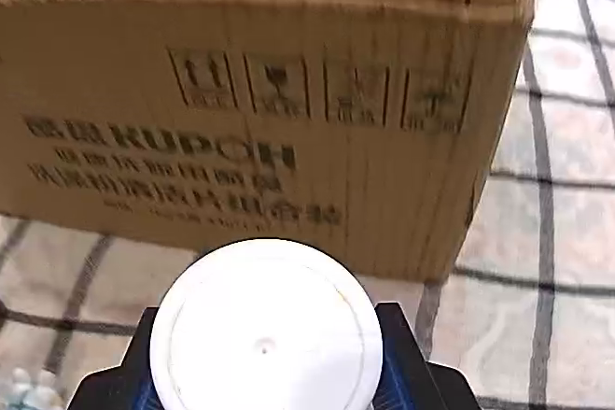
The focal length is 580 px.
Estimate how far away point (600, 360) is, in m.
0.21
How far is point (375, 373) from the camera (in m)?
0.09
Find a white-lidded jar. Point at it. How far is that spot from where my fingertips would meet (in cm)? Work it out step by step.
Where the fingertips would meet: at (273, 332), depth ~ 12.9 cm
White-lidded jar: at (268, 362), depth ~ 9.0 cm
Ahead = object depth - fingertip depth = 9.0 - 12.9 = -3.9 cm
Right of the fingertips ~ -0.1 cm
Down from the fingertips ~ -0.6 cm
Straight-line distance = sqrt(ahead**2 + right**2 + down**2) = sqrt((-3.9)**2 + (-0.1)**2 + (-0.6)**2) = 3.9 cm
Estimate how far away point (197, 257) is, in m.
0.26
